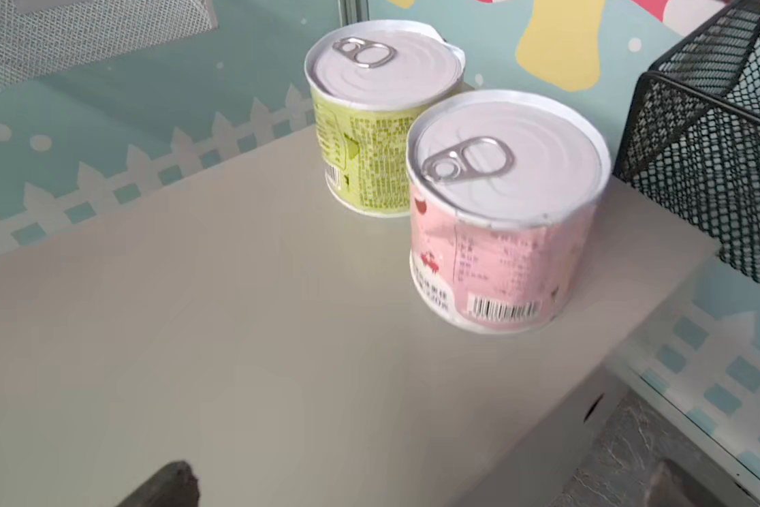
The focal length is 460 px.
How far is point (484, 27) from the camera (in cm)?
54.5
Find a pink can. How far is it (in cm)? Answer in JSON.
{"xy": [507, 210], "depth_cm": 15.2}
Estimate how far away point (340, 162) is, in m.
0.225
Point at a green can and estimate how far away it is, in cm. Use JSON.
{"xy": [378, 118], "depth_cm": 19.4}
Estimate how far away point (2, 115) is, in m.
0.514
